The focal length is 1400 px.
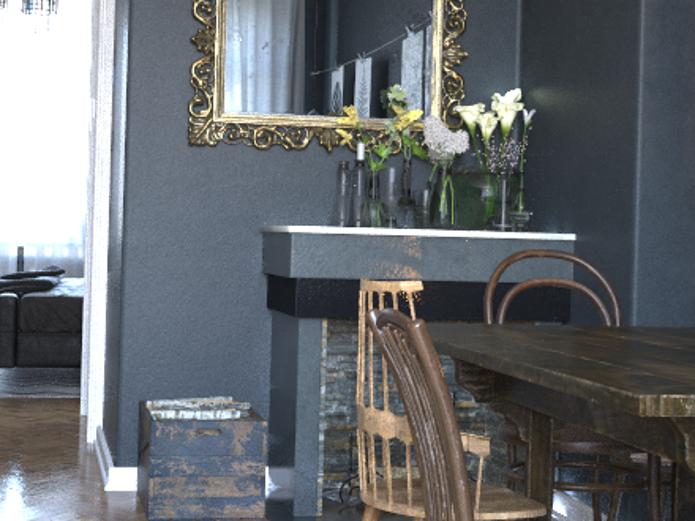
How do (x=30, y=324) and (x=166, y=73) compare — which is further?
(x=30, y=324)

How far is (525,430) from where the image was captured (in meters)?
3.44

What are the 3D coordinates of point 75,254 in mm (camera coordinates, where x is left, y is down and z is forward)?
(2064, -43, 10581)

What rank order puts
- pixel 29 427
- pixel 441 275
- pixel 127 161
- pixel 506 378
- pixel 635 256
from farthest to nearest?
pixel 29 427, pixel 127 161, pixel 441 275, pixel 635 256, pixel 506 378

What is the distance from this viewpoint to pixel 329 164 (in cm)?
524

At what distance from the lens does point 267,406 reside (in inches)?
205

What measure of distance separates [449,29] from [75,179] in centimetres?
580

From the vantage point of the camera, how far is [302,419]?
4675 millimetres

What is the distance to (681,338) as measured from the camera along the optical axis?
3264 millimetres

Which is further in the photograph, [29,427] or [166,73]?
[29,427]

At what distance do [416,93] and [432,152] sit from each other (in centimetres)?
25

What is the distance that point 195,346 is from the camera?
5.15 metres

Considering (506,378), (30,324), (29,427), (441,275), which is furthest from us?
(30,324)

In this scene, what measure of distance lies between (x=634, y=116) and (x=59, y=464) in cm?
269

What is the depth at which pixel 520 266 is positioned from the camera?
4.77 metres

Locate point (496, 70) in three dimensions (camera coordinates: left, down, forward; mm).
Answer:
(-573, -732, 5373)

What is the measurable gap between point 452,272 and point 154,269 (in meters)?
1.13

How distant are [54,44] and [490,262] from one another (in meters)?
6.63

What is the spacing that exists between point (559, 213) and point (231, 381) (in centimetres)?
135

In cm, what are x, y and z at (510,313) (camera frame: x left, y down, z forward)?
(-56, 18, 479)

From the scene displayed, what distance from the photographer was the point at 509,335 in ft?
10.5

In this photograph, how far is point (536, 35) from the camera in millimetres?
5226
